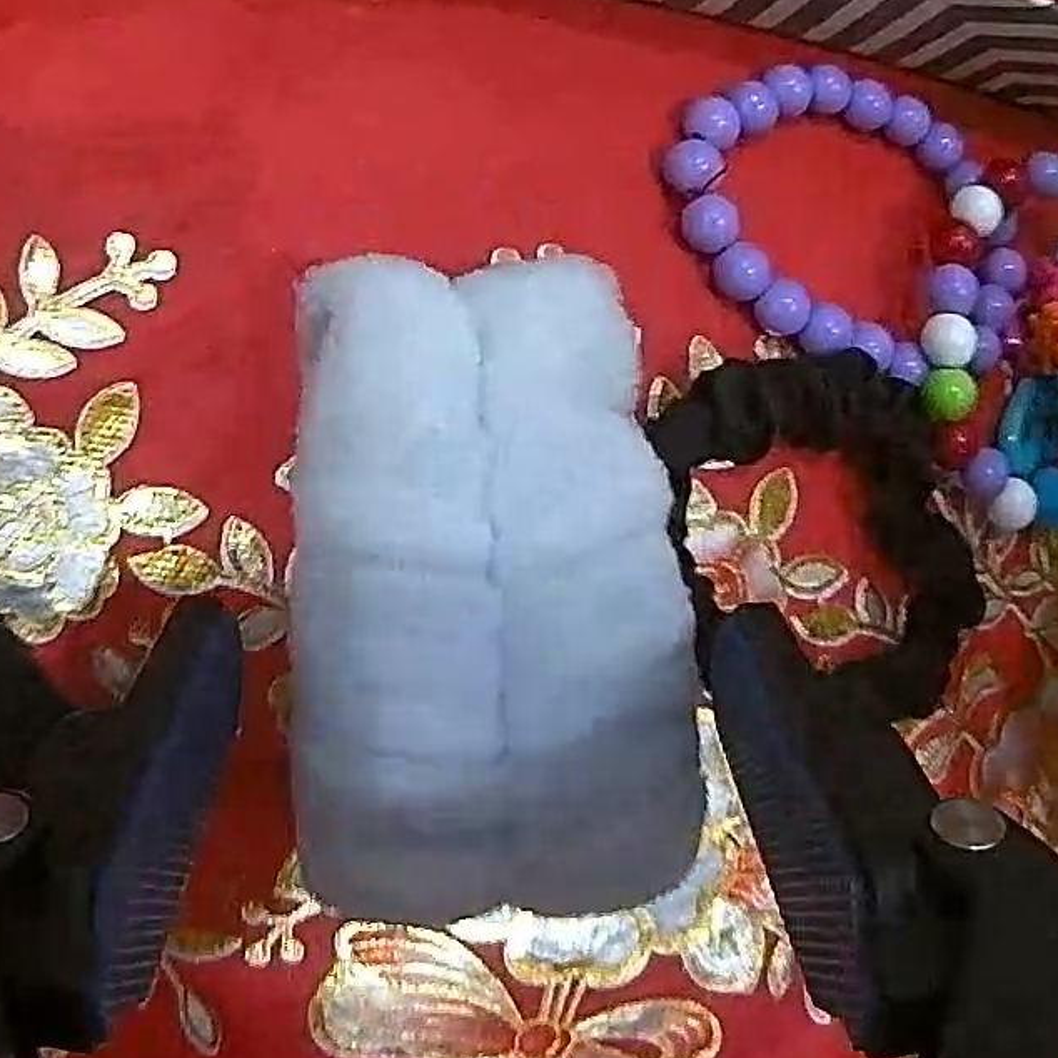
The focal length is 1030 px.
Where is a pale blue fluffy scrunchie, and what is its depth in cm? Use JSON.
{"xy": [488, 576], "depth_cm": 11.1}
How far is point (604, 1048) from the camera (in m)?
0.140
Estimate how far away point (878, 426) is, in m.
0.160
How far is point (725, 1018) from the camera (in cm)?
14.5
